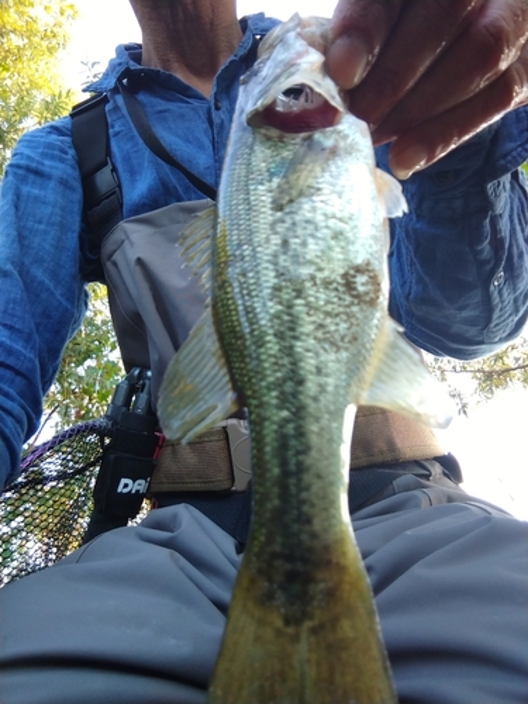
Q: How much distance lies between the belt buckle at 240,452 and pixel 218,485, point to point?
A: 3.5 cm
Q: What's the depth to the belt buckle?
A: 72.3 cm
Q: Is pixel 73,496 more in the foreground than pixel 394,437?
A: No
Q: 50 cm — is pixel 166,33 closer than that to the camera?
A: No
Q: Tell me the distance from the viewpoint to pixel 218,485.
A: 71.7 cm
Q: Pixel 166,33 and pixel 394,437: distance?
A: 55.8 cm
